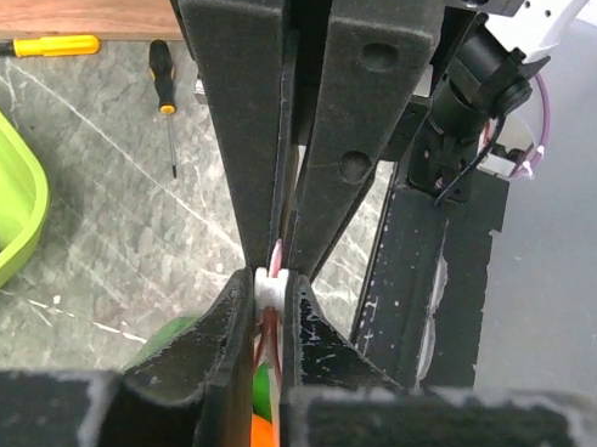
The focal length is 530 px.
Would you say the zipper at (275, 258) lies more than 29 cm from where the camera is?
no
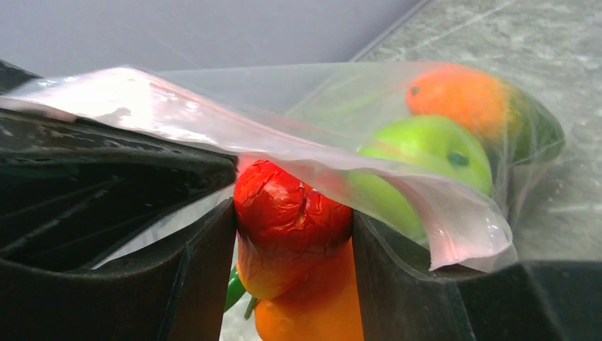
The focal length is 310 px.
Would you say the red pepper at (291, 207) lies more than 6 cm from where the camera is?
yes
